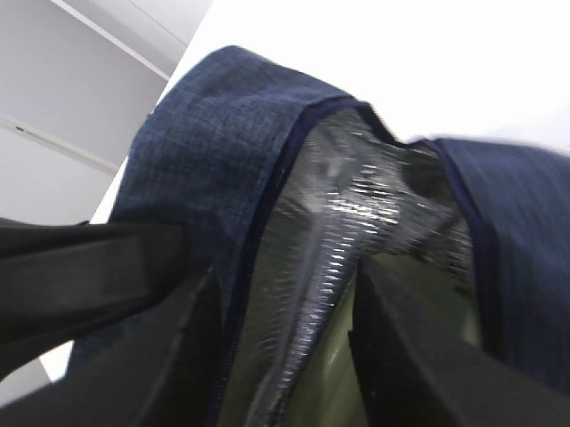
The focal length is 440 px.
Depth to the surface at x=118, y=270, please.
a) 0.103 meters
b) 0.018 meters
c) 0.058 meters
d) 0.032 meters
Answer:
a
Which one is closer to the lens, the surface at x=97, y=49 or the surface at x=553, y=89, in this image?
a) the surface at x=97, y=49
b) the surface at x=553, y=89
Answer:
b
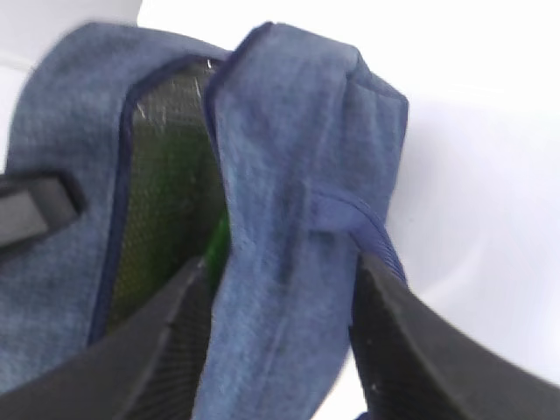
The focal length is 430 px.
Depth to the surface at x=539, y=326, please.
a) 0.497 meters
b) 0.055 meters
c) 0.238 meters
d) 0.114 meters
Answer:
c
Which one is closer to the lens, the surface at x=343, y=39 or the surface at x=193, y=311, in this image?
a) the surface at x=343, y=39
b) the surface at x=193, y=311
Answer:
b
